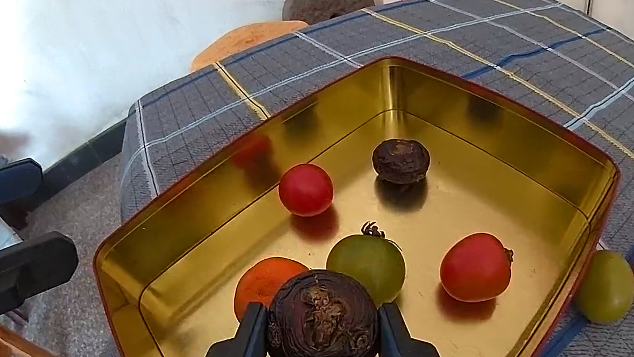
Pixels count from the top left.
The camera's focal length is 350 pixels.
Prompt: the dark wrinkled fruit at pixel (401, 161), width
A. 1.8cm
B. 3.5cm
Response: B

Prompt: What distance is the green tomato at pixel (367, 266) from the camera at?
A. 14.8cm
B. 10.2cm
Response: A

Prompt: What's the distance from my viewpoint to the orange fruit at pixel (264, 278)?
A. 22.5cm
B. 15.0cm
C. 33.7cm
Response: B

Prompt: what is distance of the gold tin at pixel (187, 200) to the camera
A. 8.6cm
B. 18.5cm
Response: B

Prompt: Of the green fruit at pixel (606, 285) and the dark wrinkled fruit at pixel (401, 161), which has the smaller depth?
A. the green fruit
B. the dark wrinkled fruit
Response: A

